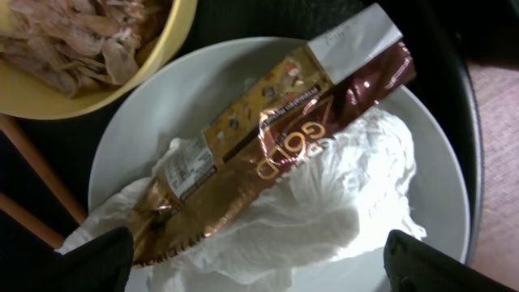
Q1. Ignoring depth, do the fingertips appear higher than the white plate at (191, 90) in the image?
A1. No.

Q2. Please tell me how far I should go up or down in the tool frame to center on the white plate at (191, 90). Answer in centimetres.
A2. Up: 4.3 centimetres.

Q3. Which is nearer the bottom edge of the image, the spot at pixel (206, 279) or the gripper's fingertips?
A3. The spot at pixel (206, 279).

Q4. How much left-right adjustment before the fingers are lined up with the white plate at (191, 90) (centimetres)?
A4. Left: 3.1 centimetres.

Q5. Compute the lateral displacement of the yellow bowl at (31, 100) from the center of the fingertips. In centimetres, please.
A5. Left: 9.6 centimetres.

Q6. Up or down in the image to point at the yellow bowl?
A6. Up.

